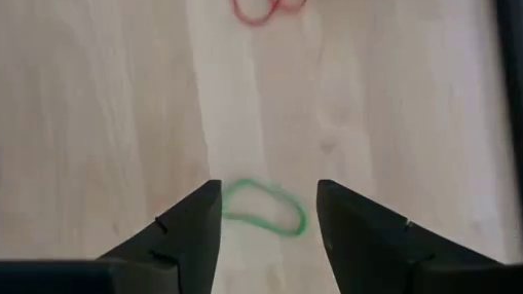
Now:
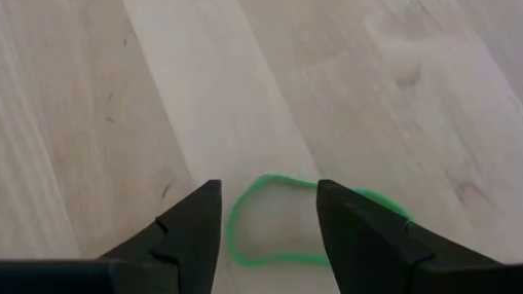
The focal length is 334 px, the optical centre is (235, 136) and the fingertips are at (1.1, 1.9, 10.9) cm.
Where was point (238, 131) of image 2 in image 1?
[238, 151]
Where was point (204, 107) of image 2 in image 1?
[224, 133]
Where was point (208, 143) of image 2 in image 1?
[221, 154]
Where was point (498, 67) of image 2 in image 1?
[371, 152]
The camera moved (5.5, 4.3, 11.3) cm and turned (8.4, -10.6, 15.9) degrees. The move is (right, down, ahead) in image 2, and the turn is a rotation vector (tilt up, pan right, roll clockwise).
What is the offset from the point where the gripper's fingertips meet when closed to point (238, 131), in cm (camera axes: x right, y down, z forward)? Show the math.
In image 1: (238, 151)
Lens distortion: small
Without the rotation = (238, 151) rotated by (-8.4, 10.6, -15.9) degrees = (312, 191)
Parallax in x = 312 - 238 = 74 px
Pixels from centre = 312 - 235 = 77 px
Depth = (focal length × move right - pixels from centre × move ahead) / parallax = (334 × 5.5 - 77 × 11.3) / 74 = (1837 - 870.1) / 74 = 966.9 / 74 = 13.1 cm
Right of the camera = (x - centre x) × depth / focal length = (238 - 235) × 13.1 / 334 = 0.1 cm
Down from the camera = (y - centre y) × depth / focal length = (131 - 136) × 13.1 / 334 = -0.2 cm
Offset = (right, down, depth) - fingertips = (0.1, -0.2, 13.1) - (1.1, 1.9, 10.9) = (-1.0, -2.1, 2.2) cm
Between the fingers? no
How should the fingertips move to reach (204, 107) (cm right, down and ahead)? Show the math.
In image 1: (224, 133)
Lens distortion: small
Without the rotation = (224, 133) rotated by (-8.4, 10.6, -15.9) degrees = (292, 177)
Parallax in x = 292 - 204 = 88 px
Pixels from centre = 292 - 235 = 57 px
Depth = (focal length × move right - pixels from centre × move ahead) / parallax = (334 × 5.5 - 57 × 11.3) / 88 = (1837 - 644.1) / 88 = 1192.9 / 88 = 13.6 cm
Right of the camera = (x - centre x) × depth / focal length = (204 - 235) × 13.6 / 334 = -1.3 cm
Down from the camera = (y - centre y) × depth / focal length = (107 - 136) × 13.6 / 334 = -1.2 cm
Offset = (right, down, depth) - fingertips = (-1.3, -1.2, 13.6) - (1.1, 1.9, 10.9) = (-2.4, -3.1, 2.7) cm
Between the fingers? no
